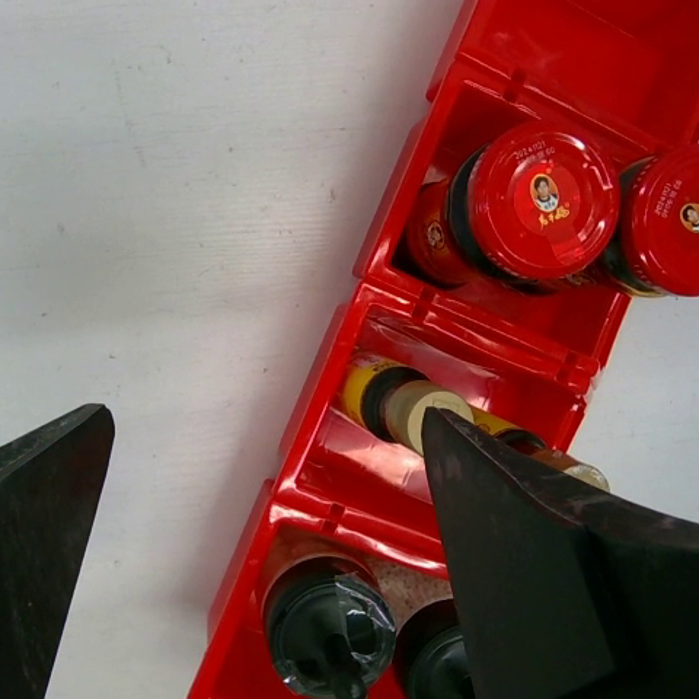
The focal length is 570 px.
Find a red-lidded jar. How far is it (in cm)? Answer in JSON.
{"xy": [685, 239], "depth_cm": 24.3}
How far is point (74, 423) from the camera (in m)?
0.128
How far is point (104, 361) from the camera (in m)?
0.352
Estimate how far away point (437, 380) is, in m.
0.377
